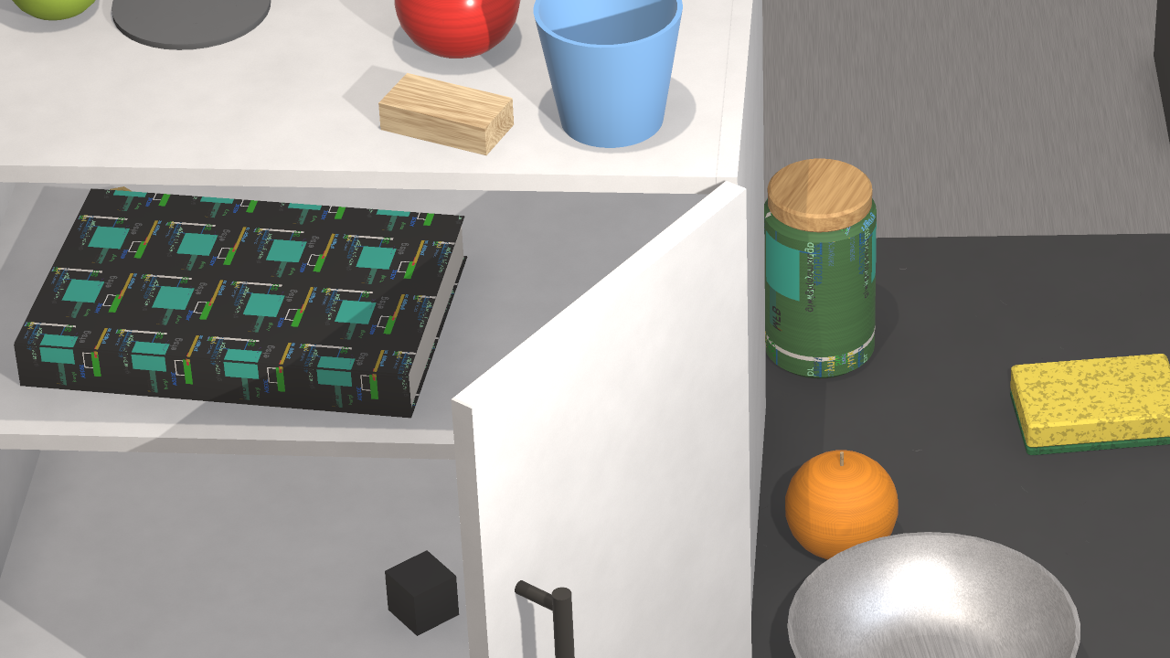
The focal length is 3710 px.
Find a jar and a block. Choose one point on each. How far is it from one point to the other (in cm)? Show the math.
Jar: pixel (820, 268), depth: about 253.9 cm
Block: pixel (421, 592), depth: about 236.5 cm
Gap across the image: about 33.8 cm
Depth gap = 253.9 - 236.5 = 17.4 cm
Total distance = sqrt(gap across the image^2 + depth gap^2) = sqrt(33.8^2 + 17.4^2) = 38.0 cm
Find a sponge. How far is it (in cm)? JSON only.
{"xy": [1092, 404], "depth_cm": 252.6}
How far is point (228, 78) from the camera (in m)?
2.192
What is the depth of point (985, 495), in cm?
249.3
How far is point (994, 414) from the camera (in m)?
2.564
